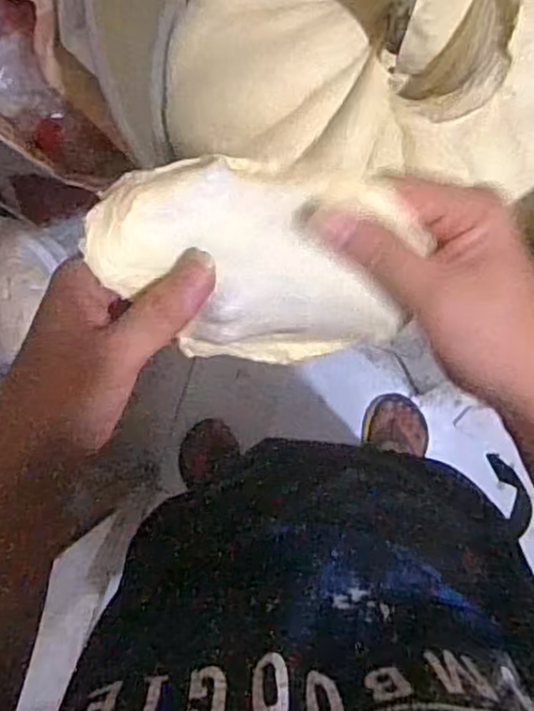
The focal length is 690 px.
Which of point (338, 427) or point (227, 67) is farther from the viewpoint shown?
point (338, 427)

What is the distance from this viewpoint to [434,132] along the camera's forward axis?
629mm

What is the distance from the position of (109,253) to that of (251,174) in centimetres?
6.9

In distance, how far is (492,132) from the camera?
2.036 ft

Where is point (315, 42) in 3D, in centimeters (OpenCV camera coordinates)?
(4.5, -29.1, 64.3)

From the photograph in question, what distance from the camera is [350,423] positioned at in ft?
4.352

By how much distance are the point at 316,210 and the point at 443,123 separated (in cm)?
41.0

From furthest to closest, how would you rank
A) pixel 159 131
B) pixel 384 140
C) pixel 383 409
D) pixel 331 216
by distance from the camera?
pixel 383 409
pixel 159 131
pixel 384 140
pixel 331 216

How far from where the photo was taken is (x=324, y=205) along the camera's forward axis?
27.5 centimetres

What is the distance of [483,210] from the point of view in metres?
0.279

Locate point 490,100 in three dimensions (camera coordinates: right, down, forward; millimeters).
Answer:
(199, -228, 620)

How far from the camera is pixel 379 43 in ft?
2.069

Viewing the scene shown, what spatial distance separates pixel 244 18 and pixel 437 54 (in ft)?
0.643

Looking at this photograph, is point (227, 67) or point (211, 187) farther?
point (227, 67)

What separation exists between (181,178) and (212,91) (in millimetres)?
428

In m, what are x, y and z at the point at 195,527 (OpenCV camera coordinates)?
(-0.053, 0.127, 0.510)

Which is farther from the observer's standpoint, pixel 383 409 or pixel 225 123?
pixel 383 409

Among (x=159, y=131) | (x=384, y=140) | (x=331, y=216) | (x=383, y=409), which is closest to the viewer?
(x=331, y=216)

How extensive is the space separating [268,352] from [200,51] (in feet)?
1.464

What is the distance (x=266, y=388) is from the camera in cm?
131.6

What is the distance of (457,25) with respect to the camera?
2.203ft

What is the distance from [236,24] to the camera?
0.661 meters

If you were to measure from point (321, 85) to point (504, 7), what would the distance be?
0.564 ft
